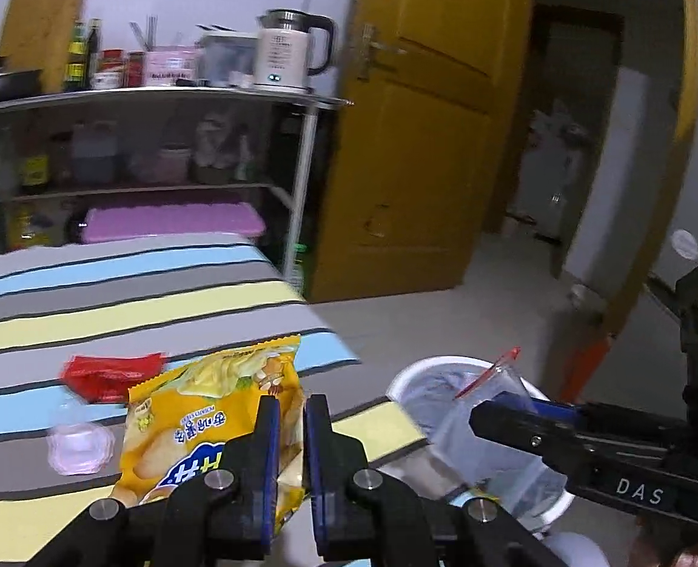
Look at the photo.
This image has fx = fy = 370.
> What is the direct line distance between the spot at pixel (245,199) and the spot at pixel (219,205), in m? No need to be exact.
0.2 m
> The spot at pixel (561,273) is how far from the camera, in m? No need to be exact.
2.4 m
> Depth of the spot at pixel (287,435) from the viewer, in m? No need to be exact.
0.1 m
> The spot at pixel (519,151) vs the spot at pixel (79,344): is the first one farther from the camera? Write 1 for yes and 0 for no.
1
